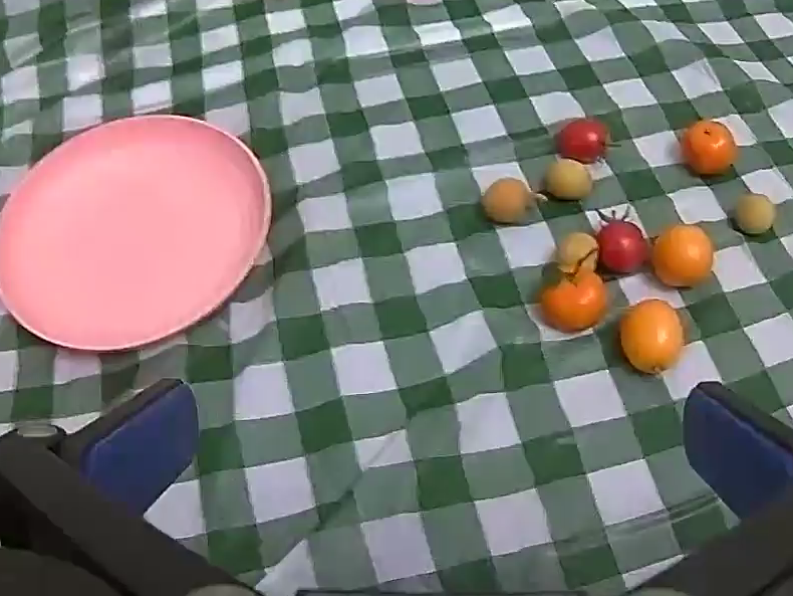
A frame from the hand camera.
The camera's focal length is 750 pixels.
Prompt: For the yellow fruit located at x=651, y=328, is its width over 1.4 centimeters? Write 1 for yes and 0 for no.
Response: 1

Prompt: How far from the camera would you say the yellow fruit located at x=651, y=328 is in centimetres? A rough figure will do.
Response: 40 centimeters

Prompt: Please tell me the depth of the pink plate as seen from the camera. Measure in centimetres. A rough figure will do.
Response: 49 centimeters

